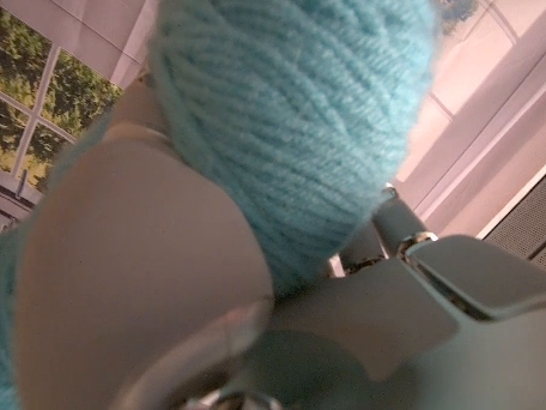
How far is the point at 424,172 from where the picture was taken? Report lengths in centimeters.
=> about 50.2 centimetres
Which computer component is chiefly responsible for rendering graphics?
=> The graphics processing unit (GPU)
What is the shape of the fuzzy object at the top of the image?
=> It is rounded, like a ball.
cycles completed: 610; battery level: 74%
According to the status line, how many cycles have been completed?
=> 610 cycles
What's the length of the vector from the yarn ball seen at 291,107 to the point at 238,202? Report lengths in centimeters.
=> about 2.6 centimetres
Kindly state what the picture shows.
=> The picture shows a close view of a mechanical gripper with grey fingers around a fuzzy, light blue ball of yarn.
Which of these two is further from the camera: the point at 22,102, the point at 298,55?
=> the point at 22,102
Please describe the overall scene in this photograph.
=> A light blue ball of yarn is held close to the camera by the grey fingers of a robotic gripper. Behind it, there are pale pinkish surfaces and what appears to be a window with green foliage beyond its panes. More of the same blue colour is visible at the left edge of the picture.
